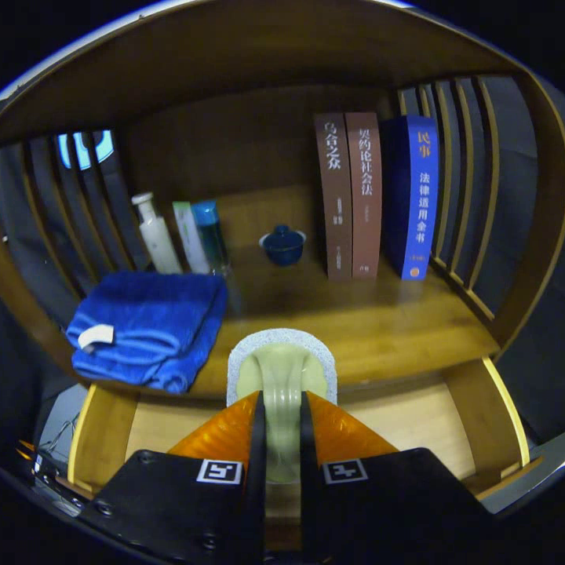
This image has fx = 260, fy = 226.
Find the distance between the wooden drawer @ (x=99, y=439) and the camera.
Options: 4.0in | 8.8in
8.8in
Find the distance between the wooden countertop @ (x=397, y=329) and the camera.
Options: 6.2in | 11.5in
11.5in
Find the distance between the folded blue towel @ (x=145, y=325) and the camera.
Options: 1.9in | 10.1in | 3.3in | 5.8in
10.1in
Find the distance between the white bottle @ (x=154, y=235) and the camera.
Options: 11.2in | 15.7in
15.7in
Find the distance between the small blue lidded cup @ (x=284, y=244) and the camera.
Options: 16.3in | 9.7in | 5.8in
16.3in
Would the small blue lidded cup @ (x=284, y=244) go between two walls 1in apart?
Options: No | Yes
No
